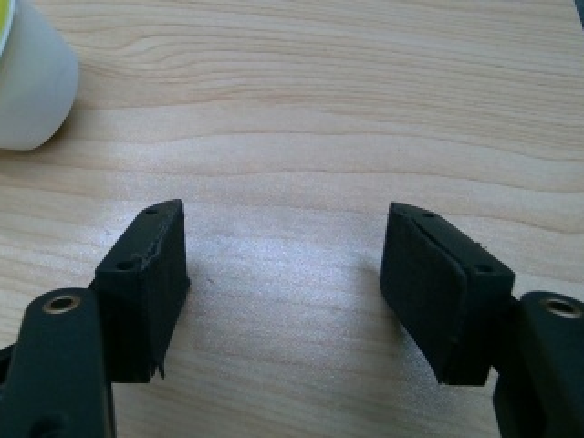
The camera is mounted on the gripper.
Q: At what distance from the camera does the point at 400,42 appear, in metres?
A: 0.164
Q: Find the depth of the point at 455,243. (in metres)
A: 0.074
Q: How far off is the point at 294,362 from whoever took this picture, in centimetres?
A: 9.9
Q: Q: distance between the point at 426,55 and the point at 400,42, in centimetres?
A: 1.2
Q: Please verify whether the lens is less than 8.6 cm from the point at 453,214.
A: no
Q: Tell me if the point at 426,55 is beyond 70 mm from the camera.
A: yes
